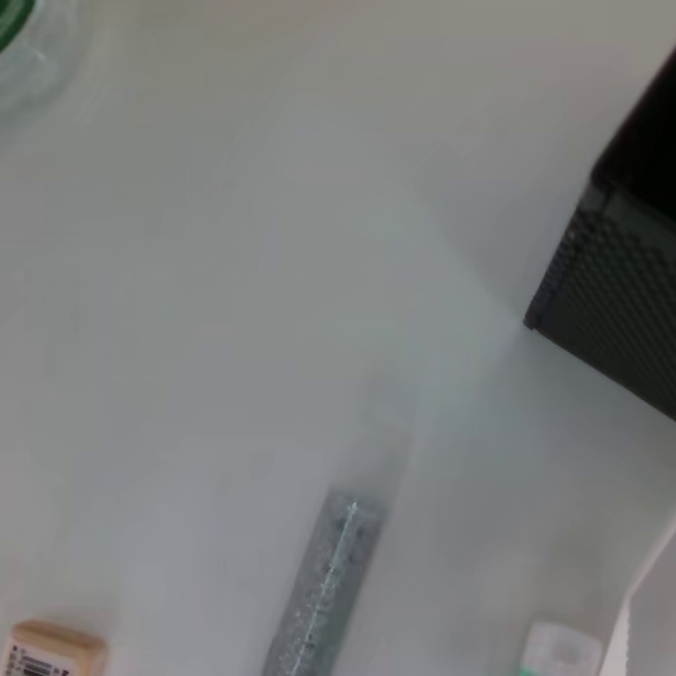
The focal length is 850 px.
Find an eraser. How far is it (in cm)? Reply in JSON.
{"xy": [57, 655], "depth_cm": 20.3}
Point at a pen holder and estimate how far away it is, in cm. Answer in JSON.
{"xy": [661, 269], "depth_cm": 11.4}
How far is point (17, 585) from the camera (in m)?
0.219
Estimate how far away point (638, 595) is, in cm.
19.4
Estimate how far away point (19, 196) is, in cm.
23.5
